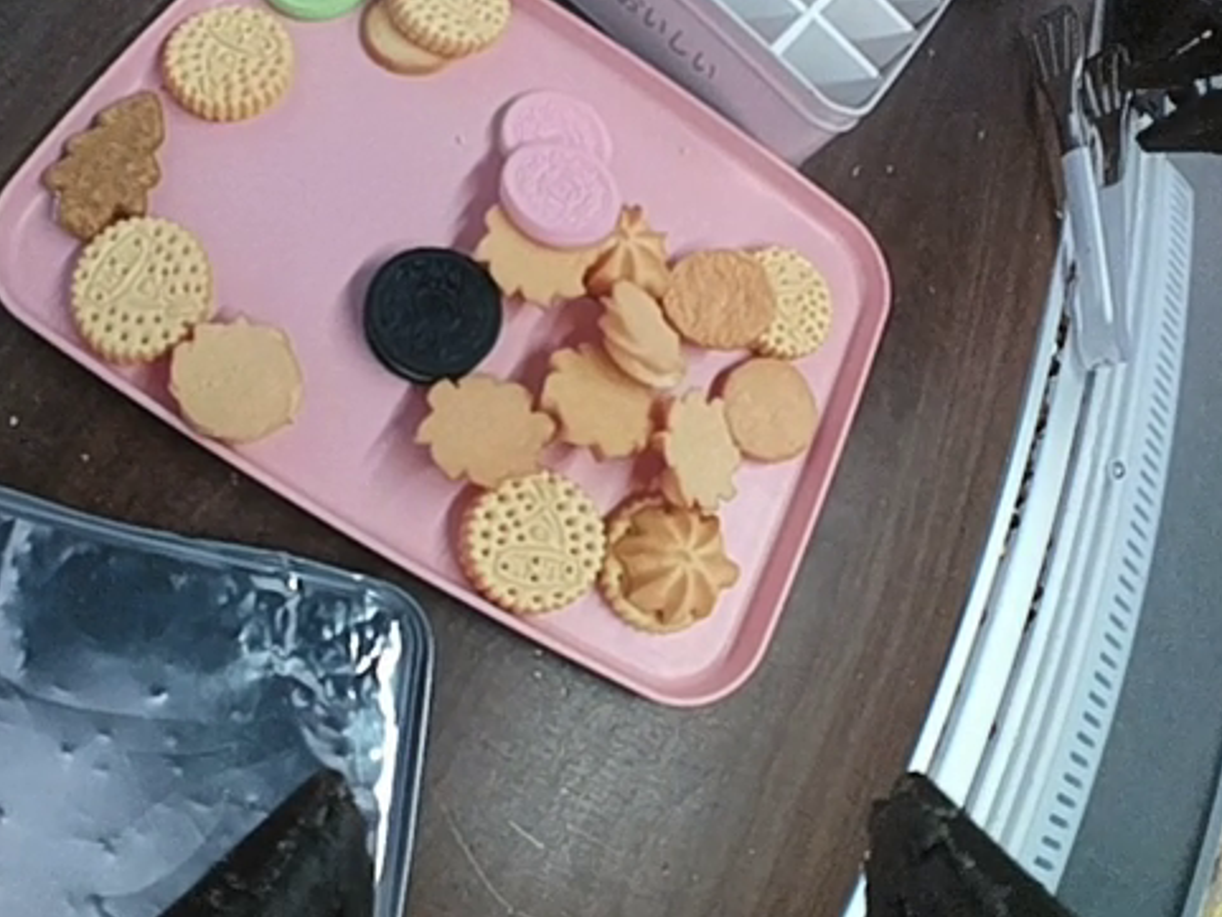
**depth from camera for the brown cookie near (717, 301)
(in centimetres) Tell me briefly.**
In this image, the depth of the brown cookie near (717, 301) is roughly 31.9 cm.

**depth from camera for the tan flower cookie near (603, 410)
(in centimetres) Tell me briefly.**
In this image, the depth of the tan flower cookie near (603, 410) is roughly 28.5 cm.

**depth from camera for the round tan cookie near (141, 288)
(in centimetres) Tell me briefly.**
In this image, the depth of the round tan cookie near (141, 288) is roughly 24.0 cm.

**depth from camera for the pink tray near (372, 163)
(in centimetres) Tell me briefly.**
In this image, the depth of the pink tray near (372, 163) is roughly 29.2 cm.

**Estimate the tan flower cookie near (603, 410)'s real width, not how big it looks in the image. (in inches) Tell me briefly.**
The tan flower cookie near (603, 410) is roughly 1.6 in across.

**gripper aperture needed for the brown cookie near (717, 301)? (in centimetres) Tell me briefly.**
The span of the brown cookie near (717, 301) from edge to edge is 4.1 cm.

